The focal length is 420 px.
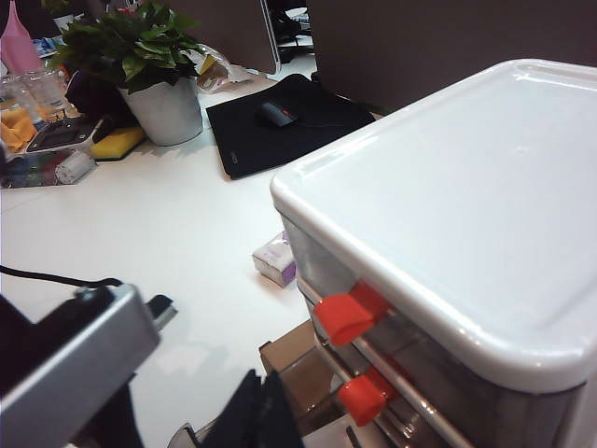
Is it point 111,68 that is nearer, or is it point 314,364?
point 314,364

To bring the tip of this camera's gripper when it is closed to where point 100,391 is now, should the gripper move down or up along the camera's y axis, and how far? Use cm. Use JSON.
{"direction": "down", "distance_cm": 2.1}

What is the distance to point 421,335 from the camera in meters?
0.129

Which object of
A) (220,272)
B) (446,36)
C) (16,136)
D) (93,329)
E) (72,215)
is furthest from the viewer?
(16,136)

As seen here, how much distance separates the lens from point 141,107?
0.867m

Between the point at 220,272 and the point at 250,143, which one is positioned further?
the point at 250,143

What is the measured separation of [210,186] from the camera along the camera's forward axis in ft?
2.402

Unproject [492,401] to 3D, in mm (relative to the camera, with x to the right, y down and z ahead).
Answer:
(49, 46, 110)

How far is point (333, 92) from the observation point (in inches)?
36.69

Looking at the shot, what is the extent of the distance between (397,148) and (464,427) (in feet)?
0.357

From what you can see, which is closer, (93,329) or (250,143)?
(93,329)

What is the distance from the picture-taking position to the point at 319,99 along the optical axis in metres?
0.911

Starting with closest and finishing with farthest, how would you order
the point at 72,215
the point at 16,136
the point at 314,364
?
the point at 314,364
the point at 72,215
the point at 16,136

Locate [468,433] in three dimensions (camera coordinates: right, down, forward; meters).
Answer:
(0.051, 0.065, 0.131)

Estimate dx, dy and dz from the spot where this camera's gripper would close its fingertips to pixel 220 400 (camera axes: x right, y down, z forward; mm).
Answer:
(-67, 125, 291)

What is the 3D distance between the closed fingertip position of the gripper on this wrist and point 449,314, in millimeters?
50

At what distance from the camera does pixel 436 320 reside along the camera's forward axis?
110 millimetres

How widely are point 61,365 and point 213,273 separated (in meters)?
0.406

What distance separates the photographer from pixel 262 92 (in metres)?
1.007

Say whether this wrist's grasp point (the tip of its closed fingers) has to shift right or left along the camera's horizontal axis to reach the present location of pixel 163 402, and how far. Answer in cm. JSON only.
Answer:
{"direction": "left", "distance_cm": 12.2}

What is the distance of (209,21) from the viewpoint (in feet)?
4.078

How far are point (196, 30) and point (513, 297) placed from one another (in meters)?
1.398

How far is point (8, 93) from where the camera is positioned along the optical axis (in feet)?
3.630

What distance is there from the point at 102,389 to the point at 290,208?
0.092 m

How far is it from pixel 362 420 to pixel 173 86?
2.648 ft

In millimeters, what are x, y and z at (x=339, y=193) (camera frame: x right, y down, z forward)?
(14, -11, 164)

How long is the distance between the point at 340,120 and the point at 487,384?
0.742 meters
